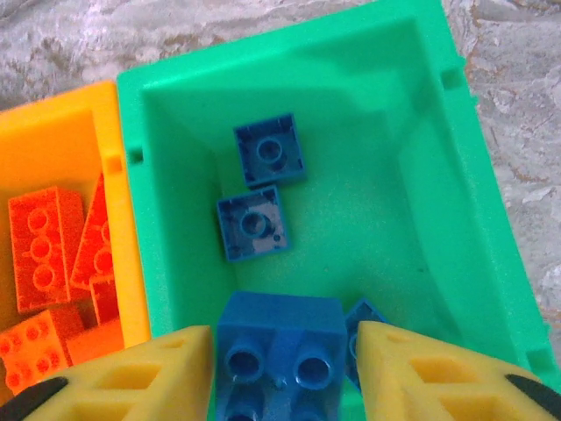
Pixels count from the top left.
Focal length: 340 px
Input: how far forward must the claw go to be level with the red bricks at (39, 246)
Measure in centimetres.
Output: 9.3 centimetres
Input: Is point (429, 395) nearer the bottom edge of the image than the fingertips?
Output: yes
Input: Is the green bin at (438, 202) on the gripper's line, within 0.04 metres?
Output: no
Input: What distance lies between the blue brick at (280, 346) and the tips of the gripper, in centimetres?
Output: 0.6 centimetres
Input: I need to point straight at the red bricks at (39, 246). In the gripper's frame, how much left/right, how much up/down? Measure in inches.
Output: left by 5.3 inches, down by 1.1 inches
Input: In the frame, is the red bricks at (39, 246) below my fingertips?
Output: no
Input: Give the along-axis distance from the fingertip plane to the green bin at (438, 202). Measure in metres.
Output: 0.052 metres
